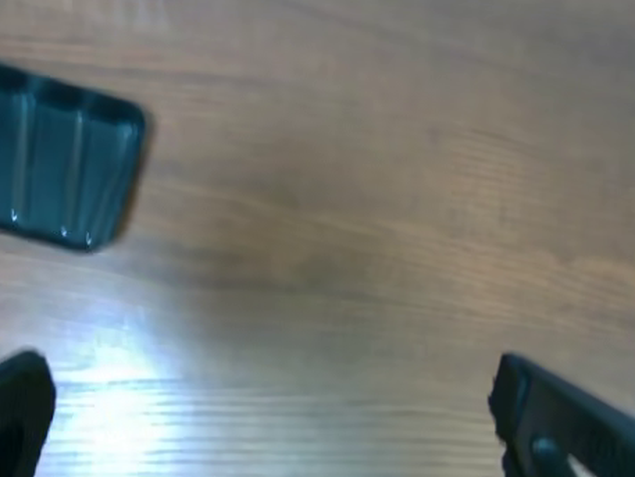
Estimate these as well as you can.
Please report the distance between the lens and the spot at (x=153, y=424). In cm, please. 35.8 centimeters
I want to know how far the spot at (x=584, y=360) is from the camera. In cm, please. 48.7 centimeters
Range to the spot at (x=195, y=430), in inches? 14.4 inches
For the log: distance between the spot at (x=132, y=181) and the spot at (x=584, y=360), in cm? 47.7 centimeters
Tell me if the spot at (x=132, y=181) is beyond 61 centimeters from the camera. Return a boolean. False
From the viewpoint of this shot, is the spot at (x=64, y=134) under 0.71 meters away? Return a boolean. True
